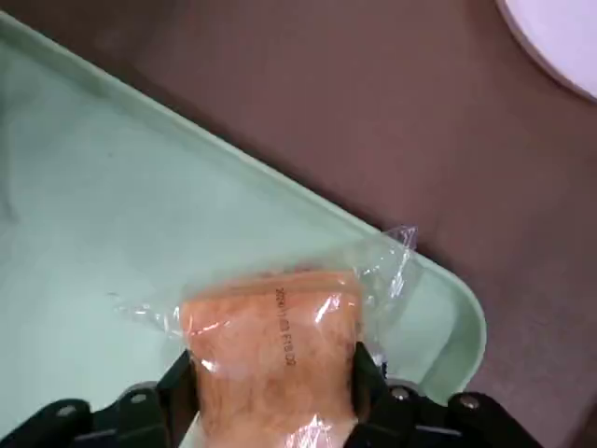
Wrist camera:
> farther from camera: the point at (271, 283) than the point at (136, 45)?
no
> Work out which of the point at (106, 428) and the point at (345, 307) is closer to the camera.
the point at (106, 428)
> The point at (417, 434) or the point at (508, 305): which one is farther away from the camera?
the point at (508, 305)
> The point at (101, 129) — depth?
17.4 centimetres
